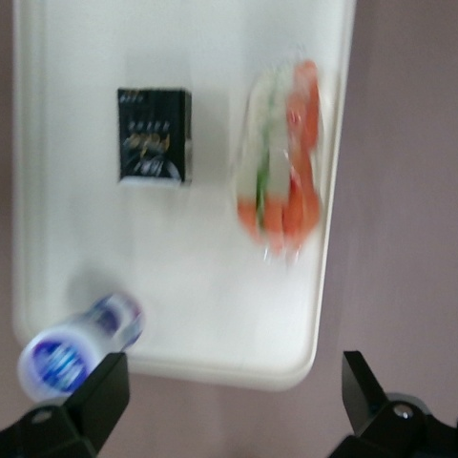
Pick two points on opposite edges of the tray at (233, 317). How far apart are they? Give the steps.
Real size ≈ 27.7 cm
Opposite edges: (15, 194), (332, 195)
Size in the image = √((332 - 15)² + (195 - 194)²) = 317 px
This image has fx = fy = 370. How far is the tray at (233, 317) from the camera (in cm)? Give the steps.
Distance from the camera = focal length × real size / size in the image = 370 × 27.7 / 317 = 32.3 cm
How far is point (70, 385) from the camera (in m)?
0.247
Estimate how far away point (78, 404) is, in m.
0.106
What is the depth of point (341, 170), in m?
0.299
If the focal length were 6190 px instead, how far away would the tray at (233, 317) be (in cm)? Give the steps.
Distance from the camera = focal length × real size / size in the image = 6190 × 27.7 / 317 = 540.9 cm
